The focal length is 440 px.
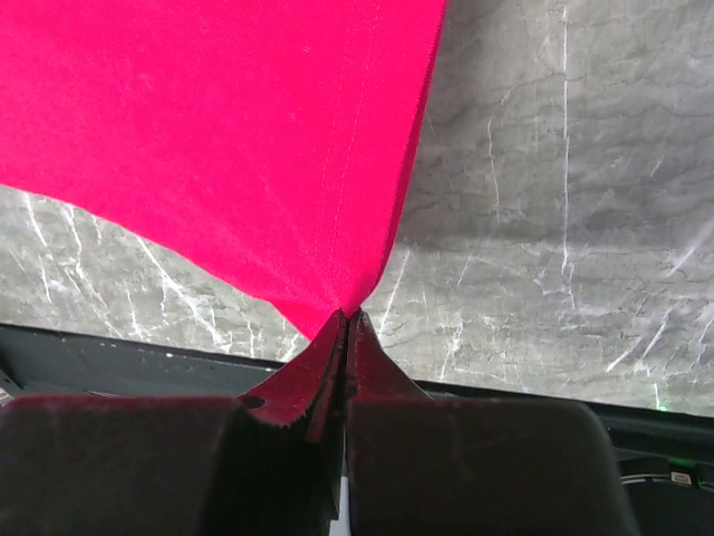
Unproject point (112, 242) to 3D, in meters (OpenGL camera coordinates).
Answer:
(-0.141, 0.013, -0.241)

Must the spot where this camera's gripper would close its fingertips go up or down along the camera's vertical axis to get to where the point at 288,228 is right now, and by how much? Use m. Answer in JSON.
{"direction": "up", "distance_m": 0.034}

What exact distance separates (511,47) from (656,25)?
0.04m

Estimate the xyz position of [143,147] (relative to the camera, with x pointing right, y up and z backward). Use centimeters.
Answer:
(-9.2, 4.9, -18.0)

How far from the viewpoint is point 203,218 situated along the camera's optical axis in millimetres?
189

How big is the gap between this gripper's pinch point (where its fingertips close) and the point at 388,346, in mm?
81

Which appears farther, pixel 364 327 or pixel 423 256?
pixel 423 256

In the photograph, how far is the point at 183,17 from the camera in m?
0.14

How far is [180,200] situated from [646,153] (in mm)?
174

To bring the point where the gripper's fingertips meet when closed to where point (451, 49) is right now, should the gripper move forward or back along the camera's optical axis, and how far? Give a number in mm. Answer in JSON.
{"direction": "back", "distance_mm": 19}

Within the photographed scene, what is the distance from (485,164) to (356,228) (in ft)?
0.17

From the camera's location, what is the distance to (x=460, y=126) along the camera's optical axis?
0.473ft

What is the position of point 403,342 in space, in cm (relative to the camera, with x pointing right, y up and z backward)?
(1.8, -3.8, -21.9)

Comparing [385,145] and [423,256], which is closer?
[385,145]

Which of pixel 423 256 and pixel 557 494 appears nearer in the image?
pixel 557 494

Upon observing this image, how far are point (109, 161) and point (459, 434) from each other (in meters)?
0.20

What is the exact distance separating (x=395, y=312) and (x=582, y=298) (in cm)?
8.1

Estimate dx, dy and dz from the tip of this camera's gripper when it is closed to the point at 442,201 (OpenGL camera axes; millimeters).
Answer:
(34, 42, -14)

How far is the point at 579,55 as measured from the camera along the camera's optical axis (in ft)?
0.40

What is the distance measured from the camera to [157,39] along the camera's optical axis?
153 mm

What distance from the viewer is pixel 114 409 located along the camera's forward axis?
0.110 ft

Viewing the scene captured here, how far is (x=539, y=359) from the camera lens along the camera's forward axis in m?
0.20

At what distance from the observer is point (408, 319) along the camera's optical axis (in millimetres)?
208

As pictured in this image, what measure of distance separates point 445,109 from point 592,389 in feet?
0.48

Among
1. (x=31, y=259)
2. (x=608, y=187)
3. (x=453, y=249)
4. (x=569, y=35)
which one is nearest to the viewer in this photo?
(x=569, y=35)

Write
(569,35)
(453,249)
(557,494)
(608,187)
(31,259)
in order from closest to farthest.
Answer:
(557,494) → (569,35) → (608,187) → (453,249) → (31,259)

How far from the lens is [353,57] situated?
135mm
